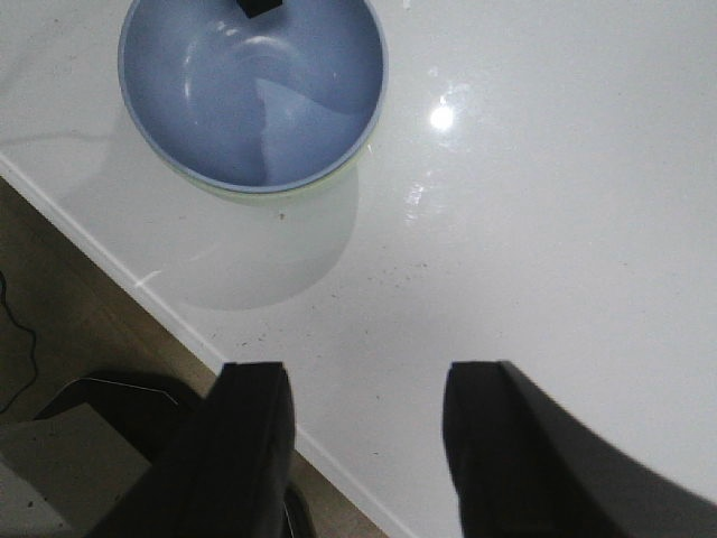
Please report the distance between the lens and the point at 342,277. Answer in a sentence.
The distance from the camera to the point at 342,277 is 328 mm.
So how far away from us is the point at 585,179 in this picture? Answer in a sentence.
In this image, the depth of the point at 585,179 is roughly 353 mm.
distance from camera to the point at 185,275? Answer in a sentence.
The distance from the camera to the point at 185,275 is 326 mm.
How big is the depth gap between the point at 38,454 and the point at 506,434? Answer in a sentence.
Relative to the camera, the point at 38,454 is deeper than the point at 506,434 by 612 mm.
Does the point at 288,277 lie beyond 140 mm of the camera? Write 1 for yes and 0 for no.
1
Tell me the distance from the viewpoint to the point at 569,95. Answer in a sentence.
The distance from the camera to the point at 569,95 is 371 mm.
